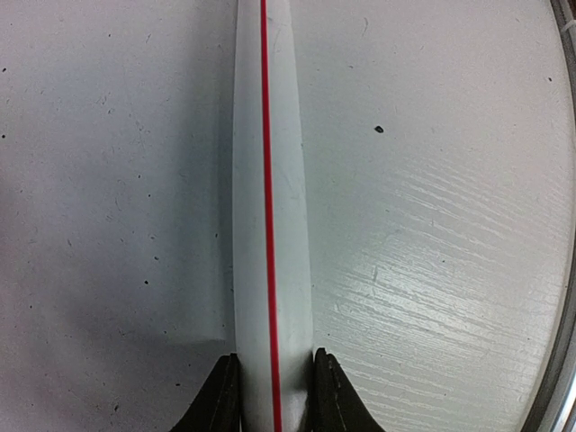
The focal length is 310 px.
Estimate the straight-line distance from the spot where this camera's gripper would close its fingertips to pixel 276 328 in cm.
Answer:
1.4

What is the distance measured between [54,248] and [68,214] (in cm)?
1.8

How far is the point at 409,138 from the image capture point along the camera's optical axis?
122 millimetres

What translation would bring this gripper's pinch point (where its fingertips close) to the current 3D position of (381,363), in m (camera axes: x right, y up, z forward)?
(0.038, -0.006, 0.008)

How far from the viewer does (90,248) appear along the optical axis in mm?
114

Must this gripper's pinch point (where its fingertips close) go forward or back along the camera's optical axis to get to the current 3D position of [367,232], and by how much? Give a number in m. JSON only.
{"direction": "forward", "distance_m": 0.020}

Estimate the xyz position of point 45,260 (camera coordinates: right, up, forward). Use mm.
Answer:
(-110, -23, 113)

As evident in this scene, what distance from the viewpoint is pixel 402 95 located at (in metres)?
0.127

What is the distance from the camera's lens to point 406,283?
0.109m

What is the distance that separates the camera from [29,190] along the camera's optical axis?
4.76 inches

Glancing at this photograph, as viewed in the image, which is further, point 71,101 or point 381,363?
point 71,101

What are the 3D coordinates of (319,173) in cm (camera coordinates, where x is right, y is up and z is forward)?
(1.5, 1.4, 11.9)

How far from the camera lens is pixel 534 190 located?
0.115m

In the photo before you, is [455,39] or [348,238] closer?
[348,238]

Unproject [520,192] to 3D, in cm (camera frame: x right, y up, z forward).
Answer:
(11.5, 0.9, 11.5)

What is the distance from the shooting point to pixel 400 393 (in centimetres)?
9.9

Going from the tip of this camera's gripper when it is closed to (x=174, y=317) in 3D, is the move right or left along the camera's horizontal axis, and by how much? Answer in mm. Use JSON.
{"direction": "left", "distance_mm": 41}

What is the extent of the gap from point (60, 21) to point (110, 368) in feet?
0.726

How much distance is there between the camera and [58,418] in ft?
0.315

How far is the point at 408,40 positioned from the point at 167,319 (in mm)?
174

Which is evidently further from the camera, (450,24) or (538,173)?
(450,24)

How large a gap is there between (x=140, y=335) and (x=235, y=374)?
5.0cm

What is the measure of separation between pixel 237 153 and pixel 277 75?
0.042 meters

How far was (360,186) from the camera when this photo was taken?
0.385 ft
